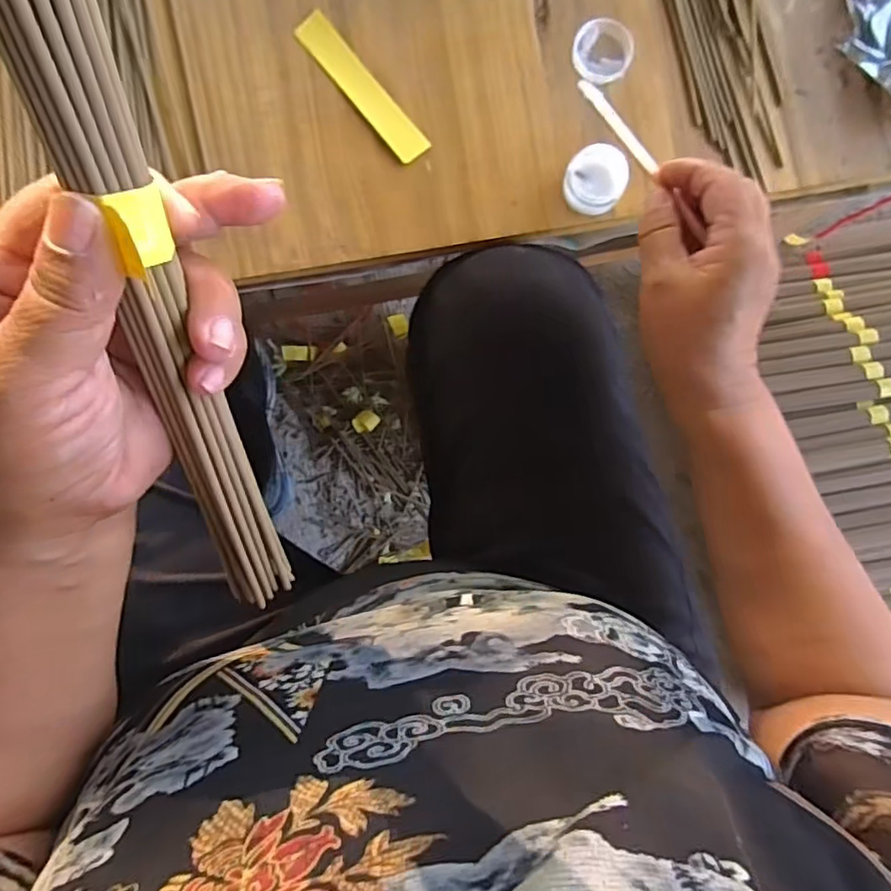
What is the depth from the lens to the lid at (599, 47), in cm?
39.0
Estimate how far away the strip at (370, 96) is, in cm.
38.8
